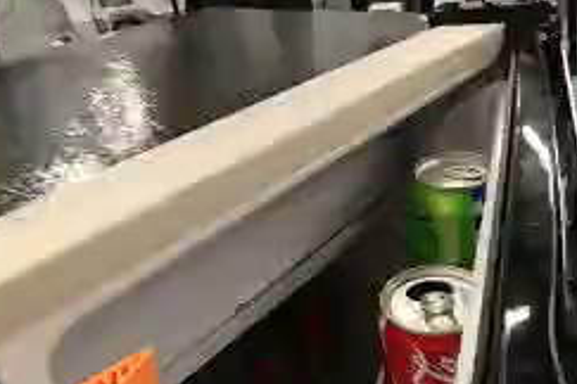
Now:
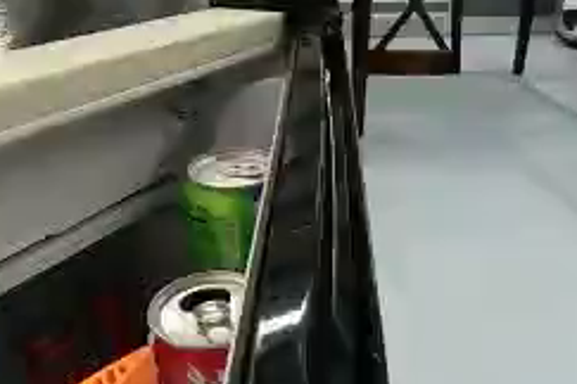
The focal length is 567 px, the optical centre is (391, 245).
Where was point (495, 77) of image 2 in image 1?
out of view
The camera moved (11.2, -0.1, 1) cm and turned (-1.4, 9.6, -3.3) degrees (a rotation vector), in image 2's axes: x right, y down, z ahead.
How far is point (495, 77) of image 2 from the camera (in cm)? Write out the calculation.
In image 1: out of view, so can't triangulate
Depth by eye ≈ 310.6 cm
